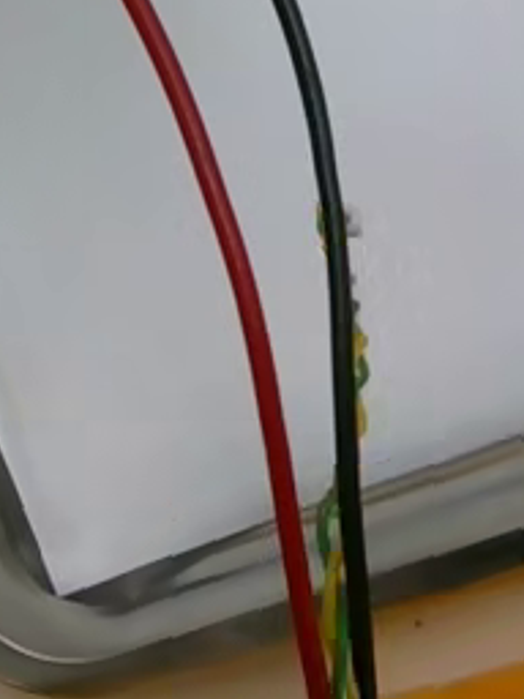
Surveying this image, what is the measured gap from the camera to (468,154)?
253 millimetres

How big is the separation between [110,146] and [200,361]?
0.055 m

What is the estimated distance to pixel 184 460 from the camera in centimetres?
27.0

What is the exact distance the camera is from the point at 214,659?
252 mm

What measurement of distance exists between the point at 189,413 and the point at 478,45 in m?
0.111

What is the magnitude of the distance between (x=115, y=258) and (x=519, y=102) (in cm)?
10.2

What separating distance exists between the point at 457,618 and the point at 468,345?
7.0 centimetres

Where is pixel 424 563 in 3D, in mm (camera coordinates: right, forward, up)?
(37, 238, -48)

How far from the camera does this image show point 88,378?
0.270m

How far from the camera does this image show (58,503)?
27.5cm

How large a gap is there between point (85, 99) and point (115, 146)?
0.50 inches

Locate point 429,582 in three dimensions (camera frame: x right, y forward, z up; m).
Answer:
(0.038, 0.240, -0.053)

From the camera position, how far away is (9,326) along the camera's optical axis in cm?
27.2

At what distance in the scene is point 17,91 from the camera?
26.4 cm

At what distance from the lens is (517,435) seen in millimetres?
259

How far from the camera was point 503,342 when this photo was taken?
25.7cm

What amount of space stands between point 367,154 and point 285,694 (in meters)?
0.139

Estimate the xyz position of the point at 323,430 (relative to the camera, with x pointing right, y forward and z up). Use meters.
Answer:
(0.015, 0.264, -0.020)
